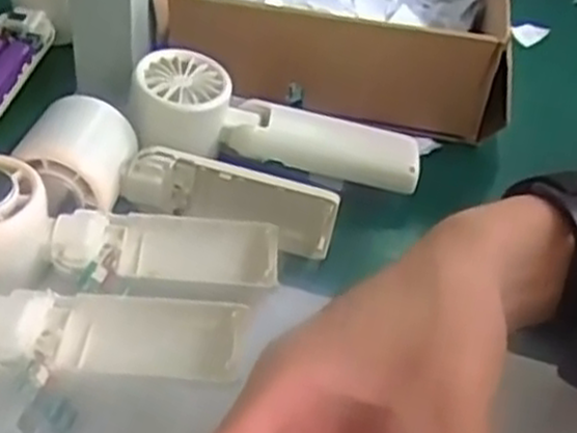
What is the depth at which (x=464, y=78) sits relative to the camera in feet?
1.60

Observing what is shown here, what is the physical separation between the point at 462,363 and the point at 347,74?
0.27 m

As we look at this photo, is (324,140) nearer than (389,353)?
No

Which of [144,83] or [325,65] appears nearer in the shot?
[144,83]

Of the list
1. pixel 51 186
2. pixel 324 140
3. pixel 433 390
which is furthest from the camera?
pixel 324 140

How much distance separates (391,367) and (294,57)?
0.28 meters

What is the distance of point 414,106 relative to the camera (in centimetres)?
50.7

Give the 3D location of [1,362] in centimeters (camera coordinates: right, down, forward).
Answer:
(-11.3, 5.7, 32.1)

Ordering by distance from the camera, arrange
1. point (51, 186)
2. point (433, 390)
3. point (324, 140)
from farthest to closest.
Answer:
1. point (324, 140)
2. point (51, 186)
3. point (433, 390)

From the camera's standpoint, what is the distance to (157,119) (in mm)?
438

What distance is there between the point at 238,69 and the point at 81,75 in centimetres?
10.0

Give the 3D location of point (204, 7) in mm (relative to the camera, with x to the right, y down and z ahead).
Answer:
(-48, -121, 478)

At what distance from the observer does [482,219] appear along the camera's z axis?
0.987 ft

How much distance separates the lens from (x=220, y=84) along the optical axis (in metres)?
0.45

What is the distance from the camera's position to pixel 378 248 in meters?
0.47

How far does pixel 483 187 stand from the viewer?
0.49 m

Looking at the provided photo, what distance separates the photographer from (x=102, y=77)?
50.9 centimetres

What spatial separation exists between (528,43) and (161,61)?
0.998ft

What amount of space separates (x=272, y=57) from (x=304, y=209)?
0.404 ft

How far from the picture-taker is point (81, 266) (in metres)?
0.38

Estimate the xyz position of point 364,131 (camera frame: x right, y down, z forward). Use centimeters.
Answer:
(4.4, -4.9, 47.6)

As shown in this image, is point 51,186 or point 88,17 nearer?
point 51,186

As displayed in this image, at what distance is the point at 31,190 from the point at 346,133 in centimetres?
18.1
